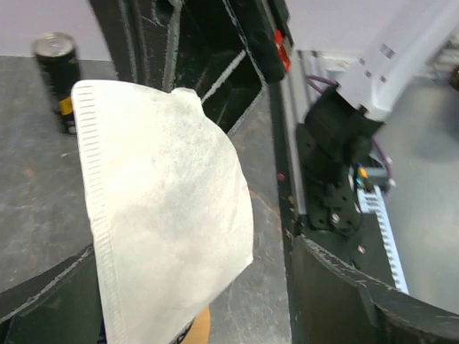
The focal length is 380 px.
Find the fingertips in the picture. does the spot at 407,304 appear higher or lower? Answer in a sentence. In the picture, the spot at 407,304 appears lower than the fingertips.
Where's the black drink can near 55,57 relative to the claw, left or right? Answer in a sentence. For alignment with the black drink can near 55,57, the direction of travel is left.
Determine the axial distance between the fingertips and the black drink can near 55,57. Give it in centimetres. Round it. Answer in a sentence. The forward distance from the fingertips along the approach axis to the black drink can near 55,57 is 37 cm.
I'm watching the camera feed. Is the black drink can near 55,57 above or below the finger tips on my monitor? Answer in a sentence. The black drink can near 55,57 appears above the finger tips in the camera image.
